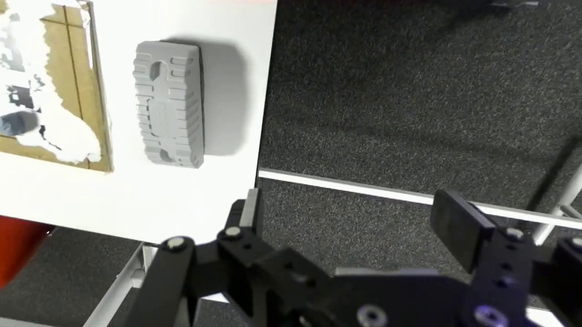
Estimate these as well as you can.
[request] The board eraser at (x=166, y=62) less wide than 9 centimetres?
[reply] Yes
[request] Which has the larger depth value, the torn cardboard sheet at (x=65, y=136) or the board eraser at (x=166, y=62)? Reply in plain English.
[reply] Ranking the torn cardboard sheet at (x=65, y=136) and the board eraser at (x=166, y=62) by depth, the farther comes out as the torn cardboard sheet.
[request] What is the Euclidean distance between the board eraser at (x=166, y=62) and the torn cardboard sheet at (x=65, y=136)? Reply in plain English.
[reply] Straight-line distance, the board eraser at (x=166, y=62) to the torn cardboard sheet at (x=65, y=136): 20.4 centimetres.
